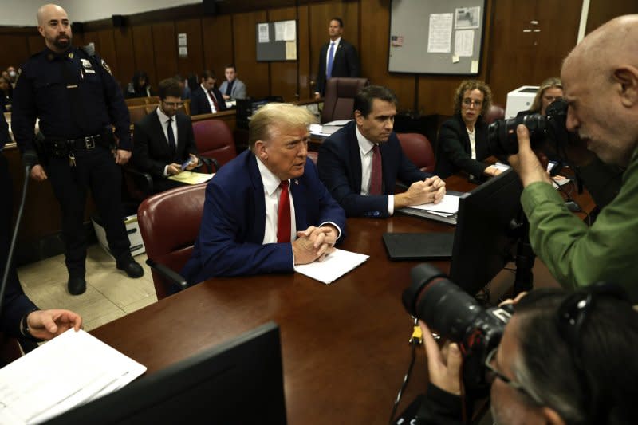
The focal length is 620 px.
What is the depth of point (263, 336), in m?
0.971
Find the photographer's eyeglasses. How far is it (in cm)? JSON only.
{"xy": [503, 377], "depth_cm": 99.4}
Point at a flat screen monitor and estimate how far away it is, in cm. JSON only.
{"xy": [486, 231], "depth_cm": 162.0}
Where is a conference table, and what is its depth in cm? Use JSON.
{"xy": [311, 323], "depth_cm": 160.2}
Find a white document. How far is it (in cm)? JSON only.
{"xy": [332, 265], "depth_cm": 190.3}
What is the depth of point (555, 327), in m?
0.933
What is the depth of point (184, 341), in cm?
153.8
